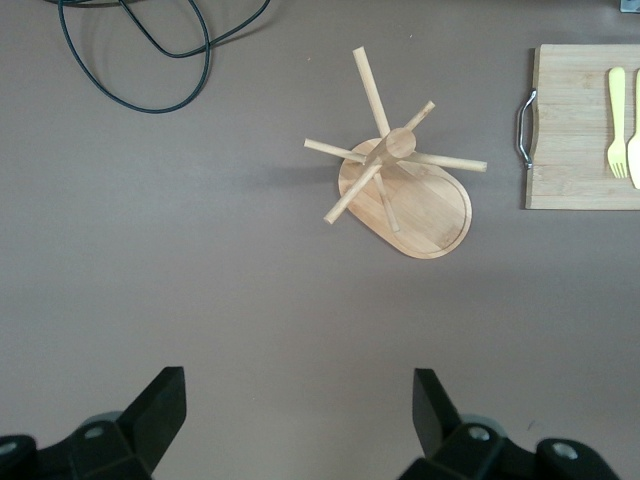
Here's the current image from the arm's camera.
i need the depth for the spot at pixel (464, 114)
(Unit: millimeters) About 583 mm.
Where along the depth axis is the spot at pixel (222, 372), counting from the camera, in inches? About 24.7 in.
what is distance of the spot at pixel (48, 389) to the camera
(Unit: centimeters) About 63.1 cm.
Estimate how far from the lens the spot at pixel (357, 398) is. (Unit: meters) About 0.631 m.
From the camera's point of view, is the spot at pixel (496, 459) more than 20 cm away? No.
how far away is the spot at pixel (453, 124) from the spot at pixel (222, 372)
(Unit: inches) About 21.0 in.
